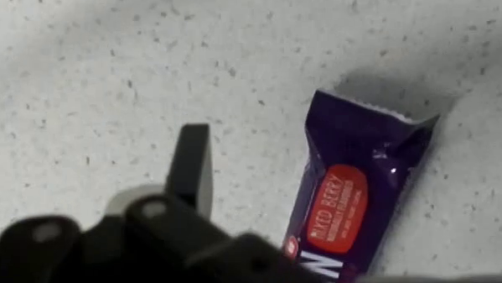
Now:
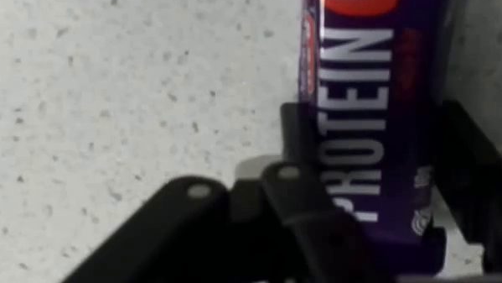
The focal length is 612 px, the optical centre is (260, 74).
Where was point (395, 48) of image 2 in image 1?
[341, 272]
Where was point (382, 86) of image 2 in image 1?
out of view
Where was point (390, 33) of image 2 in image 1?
[341, 264]
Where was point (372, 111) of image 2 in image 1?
out of view
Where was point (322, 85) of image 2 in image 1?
out of view
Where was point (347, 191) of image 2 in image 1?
out of view
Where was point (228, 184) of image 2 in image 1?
out of view
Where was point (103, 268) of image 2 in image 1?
on the gripper
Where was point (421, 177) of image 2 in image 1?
out of view
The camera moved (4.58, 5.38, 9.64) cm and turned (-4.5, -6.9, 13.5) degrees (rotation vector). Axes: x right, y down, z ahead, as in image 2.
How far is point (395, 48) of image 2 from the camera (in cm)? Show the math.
In image 1: (341, 272)
Lens distortion: small
Without the rotation = (341, 272) rotated by (4.5, 6.9, -13.5) degrees = (454, 192)
Shift in y = 192 - 48 = 144 px
Pixels from centre = 192 - 74 = 118 px
Depth = (focal length * move down - pixels from centre * move ahead) / shift = (612 * 5.38 - 118 * 9.64) / 144 = (3292.56 - 1137.52) / 144 = 2155.04 / 144 = 15.0 cm
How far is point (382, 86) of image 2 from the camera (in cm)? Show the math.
In image 1: out of view, so can't triangulate
Depth by eye ≈ 14.7 cm
